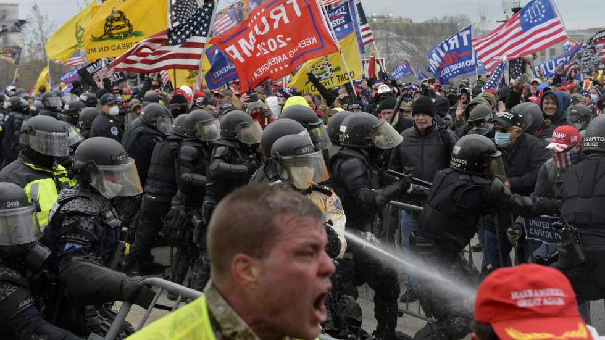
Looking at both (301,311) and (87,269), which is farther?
(87,269)

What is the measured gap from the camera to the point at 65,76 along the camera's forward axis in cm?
2212

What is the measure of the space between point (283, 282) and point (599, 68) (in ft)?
65.4

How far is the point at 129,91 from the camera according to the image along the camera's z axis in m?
17.8

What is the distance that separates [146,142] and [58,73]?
4381 cm

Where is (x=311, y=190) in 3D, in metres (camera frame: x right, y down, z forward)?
(0.07, 0.15, 5.16)

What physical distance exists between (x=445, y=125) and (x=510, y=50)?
181 inches

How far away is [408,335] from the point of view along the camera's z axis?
673 centimetres

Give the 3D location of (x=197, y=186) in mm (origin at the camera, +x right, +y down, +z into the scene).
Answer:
(-1163, 177, 7773)

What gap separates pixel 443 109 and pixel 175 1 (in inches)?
220

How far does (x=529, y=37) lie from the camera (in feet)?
39.1

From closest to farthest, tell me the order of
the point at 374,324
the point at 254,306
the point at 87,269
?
1. the point at 254,306
2. the point at 87,269
3. the point at 374,324

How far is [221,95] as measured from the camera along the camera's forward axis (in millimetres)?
12562

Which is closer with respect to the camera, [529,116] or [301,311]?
[301,311]

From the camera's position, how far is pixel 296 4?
32.7 feet

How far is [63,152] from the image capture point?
6.02 m

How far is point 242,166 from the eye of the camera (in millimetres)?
7250

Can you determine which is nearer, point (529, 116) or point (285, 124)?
point (285, 124)

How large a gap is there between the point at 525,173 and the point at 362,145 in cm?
205

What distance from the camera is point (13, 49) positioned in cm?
3812

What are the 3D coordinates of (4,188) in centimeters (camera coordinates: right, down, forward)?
(-180, 11, 425)

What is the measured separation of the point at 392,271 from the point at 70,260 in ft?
9.48

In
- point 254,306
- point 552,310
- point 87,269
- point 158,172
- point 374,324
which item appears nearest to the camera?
point 254,306
